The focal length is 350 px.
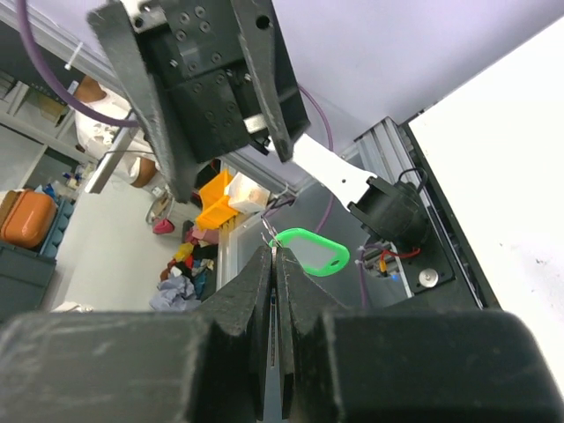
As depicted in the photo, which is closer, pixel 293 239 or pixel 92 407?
pixel 92 407

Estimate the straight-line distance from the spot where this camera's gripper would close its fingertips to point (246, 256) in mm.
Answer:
763

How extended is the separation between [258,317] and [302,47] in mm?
624

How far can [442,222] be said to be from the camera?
0.565 meters

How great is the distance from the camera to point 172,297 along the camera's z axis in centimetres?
224.8

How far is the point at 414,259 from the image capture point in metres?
0.557

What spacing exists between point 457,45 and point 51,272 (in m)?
2.131

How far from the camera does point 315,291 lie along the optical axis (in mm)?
94

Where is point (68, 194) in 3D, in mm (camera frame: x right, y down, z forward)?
(-1515, -114, 2459)

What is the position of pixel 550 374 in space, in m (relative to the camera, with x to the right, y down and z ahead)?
(0.024, 0.015, 0.031)

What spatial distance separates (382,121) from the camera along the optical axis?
0.759 meters

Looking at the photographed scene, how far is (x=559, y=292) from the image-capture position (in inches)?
16.25

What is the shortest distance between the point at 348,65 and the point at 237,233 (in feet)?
1.748

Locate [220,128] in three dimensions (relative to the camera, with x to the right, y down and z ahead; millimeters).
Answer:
(-37, -51, 215)

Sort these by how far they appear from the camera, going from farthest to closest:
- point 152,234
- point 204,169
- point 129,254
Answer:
point 152,234 > point 129,254 > point 204,169

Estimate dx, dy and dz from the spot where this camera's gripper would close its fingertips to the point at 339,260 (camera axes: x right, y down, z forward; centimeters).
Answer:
(3.3, 0.6, 2.4)

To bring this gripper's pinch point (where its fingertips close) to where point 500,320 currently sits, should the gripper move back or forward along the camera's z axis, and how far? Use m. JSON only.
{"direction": "back", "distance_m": 0.116}

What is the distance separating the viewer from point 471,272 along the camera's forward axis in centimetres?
49.6

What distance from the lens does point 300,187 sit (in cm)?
86.3

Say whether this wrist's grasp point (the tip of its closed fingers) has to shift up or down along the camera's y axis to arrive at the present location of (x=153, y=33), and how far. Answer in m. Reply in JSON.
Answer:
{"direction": "up", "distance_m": 0.117}

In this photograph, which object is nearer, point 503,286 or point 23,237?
point 503,286

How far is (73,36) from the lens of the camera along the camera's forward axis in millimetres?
567

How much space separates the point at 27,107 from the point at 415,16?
271.0 centimetres

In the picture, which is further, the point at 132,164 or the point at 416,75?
the point at 132,164

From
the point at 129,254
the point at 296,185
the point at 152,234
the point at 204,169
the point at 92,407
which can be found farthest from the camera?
the point at 152,234

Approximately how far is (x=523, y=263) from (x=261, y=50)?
45.8cm

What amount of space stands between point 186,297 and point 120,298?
407 mm
